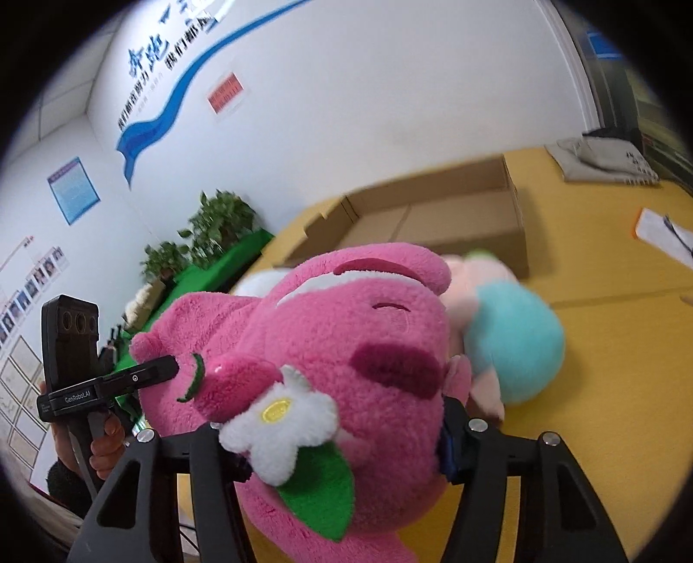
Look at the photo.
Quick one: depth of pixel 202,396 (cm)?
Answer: 6.4 centimeters
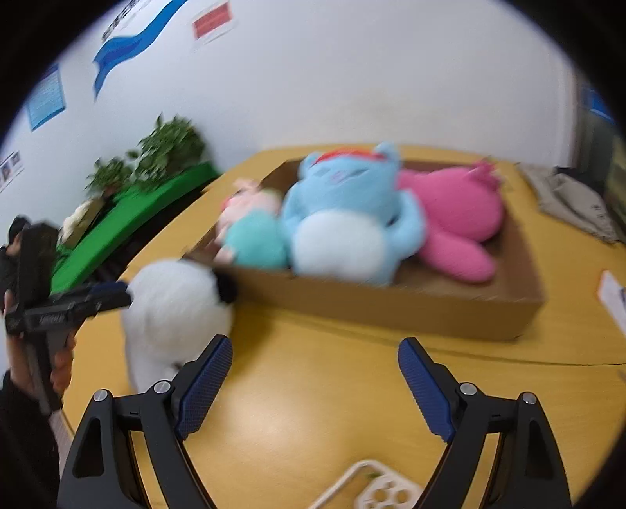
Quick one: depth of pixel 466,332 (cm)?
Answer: 21.9 centimeters
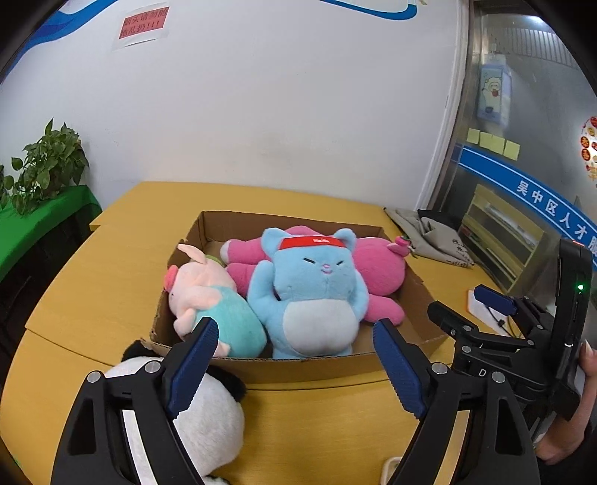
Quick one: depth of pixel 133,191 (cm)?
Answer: 71.4 centimeters
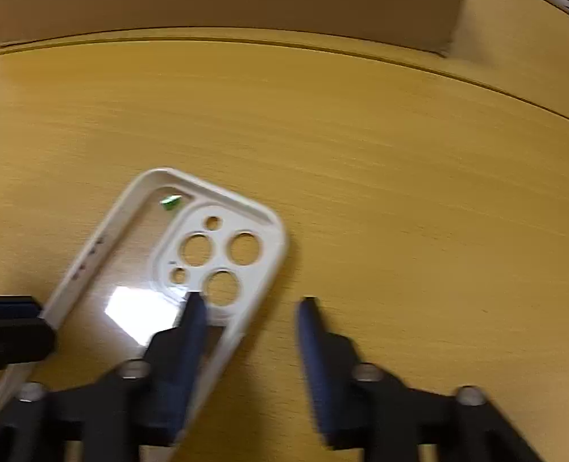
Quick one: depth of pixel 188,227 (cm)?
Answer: 14.8 centimeters
